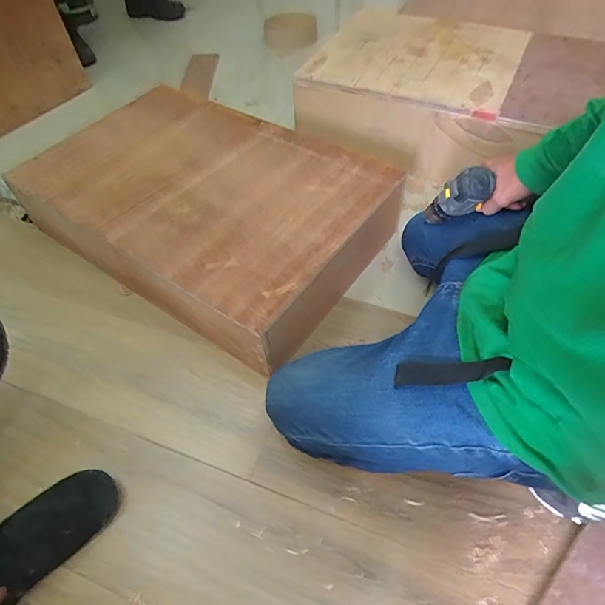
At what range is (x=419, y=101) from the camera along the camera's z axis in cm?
95.7

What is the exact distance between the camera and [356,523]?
2.045 feet

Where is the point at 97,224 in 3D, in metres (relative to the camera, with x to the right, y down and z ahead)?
(-0.404, -0.154, 0.822)

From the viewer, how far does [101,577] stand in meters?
0.595

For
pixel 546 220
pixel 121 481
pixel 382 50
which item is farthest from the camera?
pixel 382 50

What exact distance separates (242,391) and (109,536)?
0.980 feet

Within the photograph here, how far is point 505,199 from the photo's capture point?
0.628 metres

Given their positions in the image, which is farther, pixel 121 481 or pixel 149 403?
pixel 149 403

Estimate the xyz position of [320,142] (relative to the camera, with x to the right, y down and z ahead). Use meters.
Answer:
(0.041, -0.364, 0.955)

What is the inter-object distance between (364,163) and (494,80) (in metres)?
0.408

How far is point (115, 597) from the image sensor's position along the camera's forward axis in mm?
578

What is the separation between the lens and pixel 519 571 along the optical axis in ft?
1.890

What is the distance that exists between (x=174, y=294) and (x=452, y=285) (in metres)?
0.479

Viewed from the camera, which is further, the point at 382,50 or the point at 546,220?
the point at 382,50

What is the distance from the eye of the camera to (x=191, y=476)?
2.224 feet

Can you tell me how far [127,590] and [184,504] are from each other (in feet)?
0.420

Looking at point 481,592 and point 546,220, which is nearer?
point 546,220

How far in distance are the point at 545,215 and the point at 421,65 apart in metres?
0.848

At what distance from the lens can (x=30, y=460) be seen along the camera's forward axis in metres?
0.697

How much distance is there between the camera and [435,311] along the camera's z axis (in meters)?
0.571

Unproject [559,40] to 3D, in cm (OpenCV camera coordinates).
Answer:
(65.5, -66.9, 108.1)

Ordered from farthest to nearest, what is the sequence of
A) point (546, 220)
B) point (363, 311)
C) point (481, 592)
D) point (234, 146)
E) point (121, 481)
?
point (234, 146)
point (363, 311)
point (121, 481)
point (481, 592)
point (546, 220)

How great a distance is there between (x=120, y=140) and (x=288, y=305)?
0.655 meters
